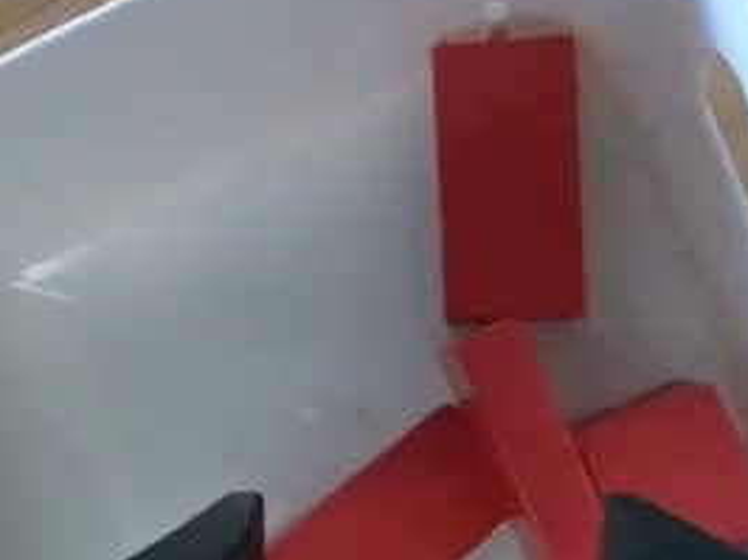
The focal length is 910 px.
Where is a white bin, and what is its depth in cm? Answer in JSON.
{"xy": [54, 316], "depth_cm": 22.8}
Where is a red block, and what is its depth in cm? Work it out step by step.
Pixel: (504, 80)
Edges: (440, 183), (578, 177)
Span in the image = √((578 - 440)² + (183 - 177)²) = 138 px
True span ≈ 3.0 cm
Depth = focal length × true span / span in the image = 910 × 3.0 / 138 = 19.8 cm
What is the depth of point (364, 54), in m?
0.200
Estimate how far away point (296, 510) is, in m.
0.223
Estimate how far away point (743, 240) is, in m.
0.203
